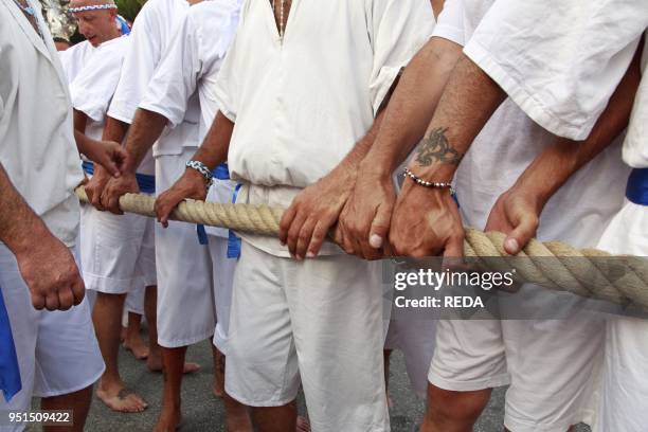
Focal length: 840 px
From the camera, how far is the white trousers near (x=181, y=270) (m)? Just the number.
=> 2.48
